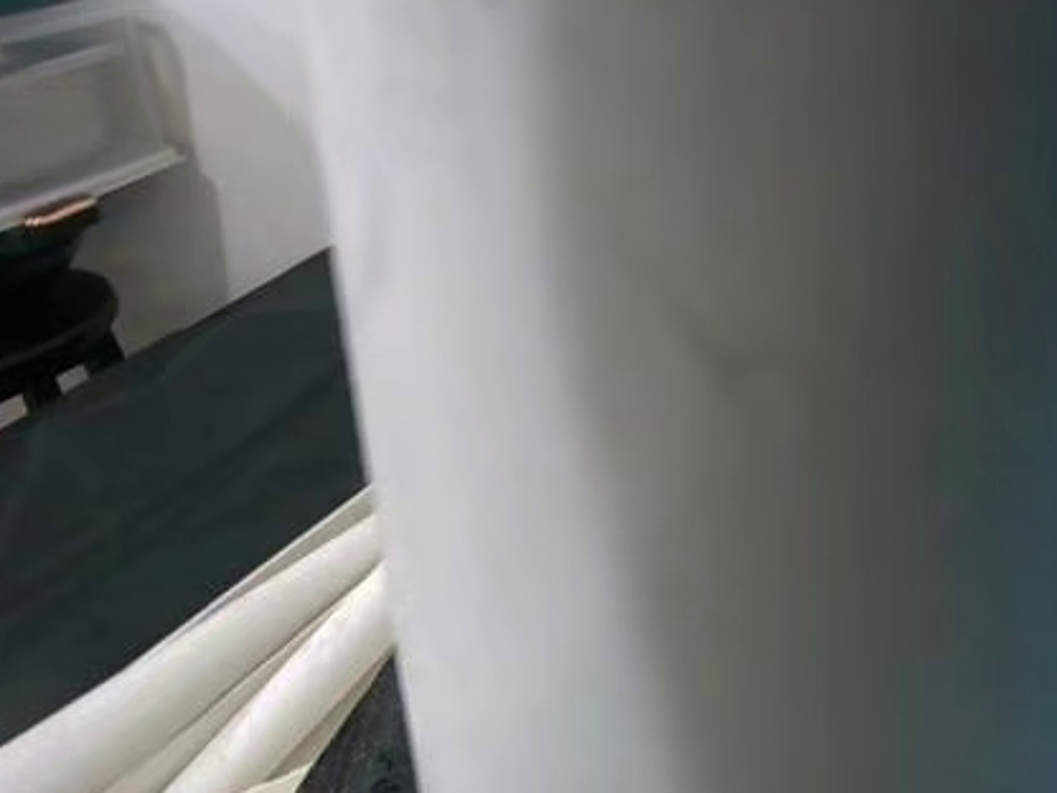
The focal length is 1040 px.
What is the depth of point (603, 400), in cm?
5.1
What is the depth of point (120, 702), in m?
0.390
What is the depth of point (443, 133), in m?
0.051
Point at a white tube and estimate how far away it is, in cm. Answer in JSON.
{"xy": [351, 641], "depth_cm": 44.1}
